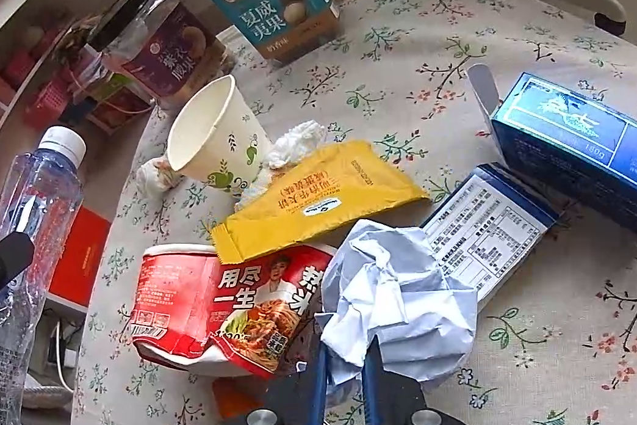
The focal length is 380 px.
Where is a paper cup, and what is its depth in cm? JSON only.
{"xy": [216, 143], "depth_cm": 23.3}
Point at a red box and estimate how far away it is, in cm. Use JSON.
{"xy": [73, 278], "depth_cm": 78.7}
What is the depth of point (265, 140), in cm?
27.5
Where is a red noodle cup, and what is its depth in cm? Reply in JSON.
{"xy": [202, 314], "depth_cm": 21.1}
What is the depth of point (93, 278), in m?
0.852
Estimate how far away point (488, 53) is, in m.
0.247
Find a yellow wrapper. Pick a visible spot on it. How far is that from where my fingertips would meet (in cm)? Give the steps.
Where the fingertips would meet: at (350, 359), depth ≈ 12.9 cm
Yellow wrapper: at (341, 185), depth ≈ 23.4 cm
Forward = object depth − fingertip depth = 23.4 − 12.9 = 10.5 cm
Right of the fingertips ≈ -0.5 cm
Down from the fingertips ≈ -8.0 cm
Distance = √(forward² + right² + down²) = √(10.5² + (-0.5)² + (-8.0)²) = 13.2 cm
